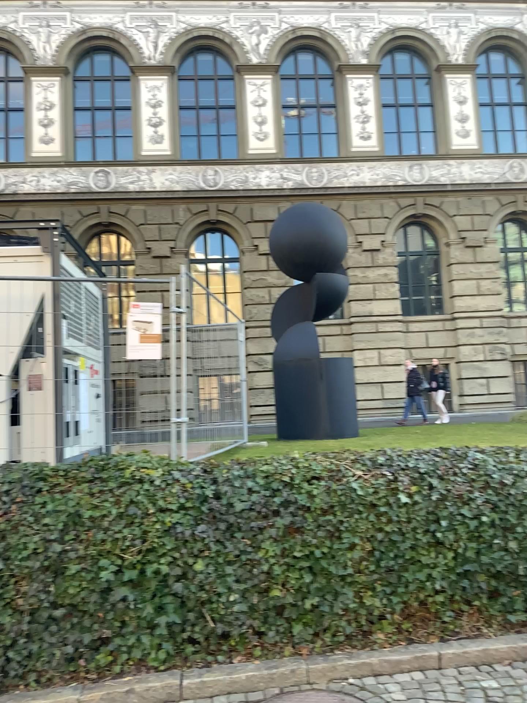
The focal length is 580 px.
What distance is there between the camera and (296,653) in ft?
12.1

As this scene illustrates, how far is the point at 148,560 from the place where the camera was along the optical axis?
3.74m

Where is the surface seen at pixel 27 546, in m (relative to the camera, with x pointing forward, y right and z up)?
(3.67, -1.48, -1.28)

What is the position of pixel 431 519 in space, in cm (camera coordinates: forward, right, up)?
(394, 114, -118)

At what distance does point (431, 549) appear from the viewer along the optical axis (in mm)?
3900

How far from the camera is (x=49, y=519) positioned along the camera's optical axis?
3.77 m

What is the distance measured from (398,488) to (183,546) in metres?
1.48

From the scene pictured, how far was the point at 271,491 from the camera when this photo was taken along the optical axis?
155 inches

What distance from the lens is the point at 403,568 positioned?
12.7 ft

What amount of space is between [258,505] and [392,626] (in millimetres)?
1190

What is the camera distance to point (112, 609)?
369 cm

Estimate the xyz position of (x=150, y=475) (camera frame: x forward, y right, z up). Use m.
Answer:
(3.98, -0.76, -0.89)

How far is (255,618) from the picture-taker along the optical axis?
148 inches

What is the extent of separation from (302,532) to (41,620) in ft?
5.65

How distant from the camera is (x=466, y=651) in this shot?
11.9 ft
